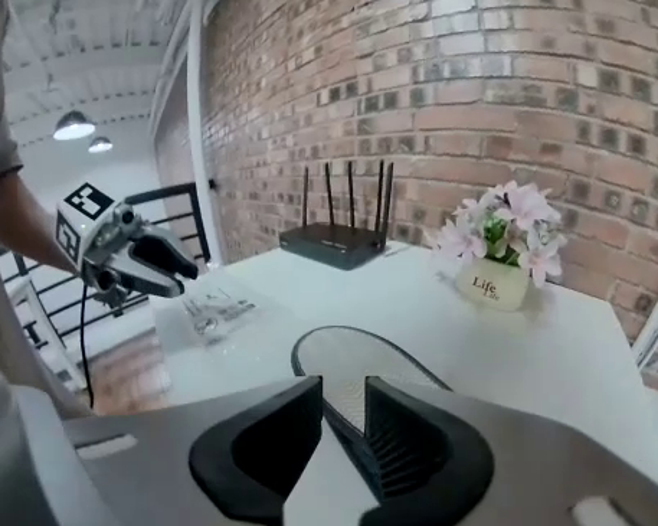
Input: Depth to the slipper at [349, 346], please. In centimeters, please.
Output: 25.8
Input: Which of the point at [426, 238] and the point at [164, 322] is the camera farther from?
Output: point at [426, 238]
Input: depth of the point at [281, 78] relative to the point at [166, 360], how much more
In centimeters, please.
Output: 50.9
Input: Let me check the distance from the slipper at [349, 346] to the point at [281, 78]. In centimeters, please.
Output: 103.0
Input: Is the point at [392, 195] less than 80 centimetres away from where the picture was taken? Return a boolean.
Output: True
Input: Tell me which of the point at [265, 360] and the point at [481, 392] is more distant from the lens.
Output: point at [265, 360]
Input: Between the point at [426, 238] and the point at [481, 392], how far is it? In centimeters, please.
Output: 44.2
